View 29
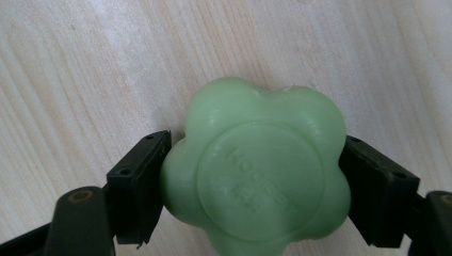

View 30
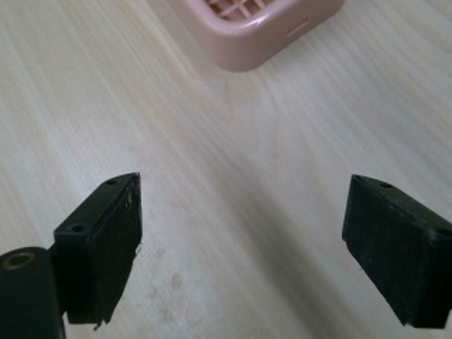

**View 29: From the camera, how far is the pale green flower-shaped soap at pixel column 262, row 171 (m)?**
0.060 metres

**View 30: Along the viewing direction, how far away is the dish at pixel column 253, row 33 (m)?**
0.142 metres

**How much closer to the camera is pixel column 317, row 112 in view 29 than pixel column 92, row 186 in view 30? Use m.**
0.110 metres

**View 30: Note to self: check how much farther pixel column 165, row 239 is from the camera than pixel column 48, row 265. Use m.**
0.103 metres

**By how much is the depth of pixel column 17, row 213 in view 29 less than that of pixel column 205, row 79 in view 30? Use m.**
0.060 metres

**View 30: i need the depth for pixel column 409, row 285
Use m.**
0.069 metres

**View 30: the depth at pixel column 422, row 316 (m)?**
0.066 metres

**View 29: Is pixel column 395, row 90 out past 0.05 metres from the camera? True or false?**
true

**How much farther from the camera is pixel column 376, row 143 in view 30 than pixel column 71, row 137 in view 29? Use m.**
0.052 metres

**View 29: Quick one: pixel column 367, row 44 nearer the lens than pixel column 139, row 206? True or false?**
false

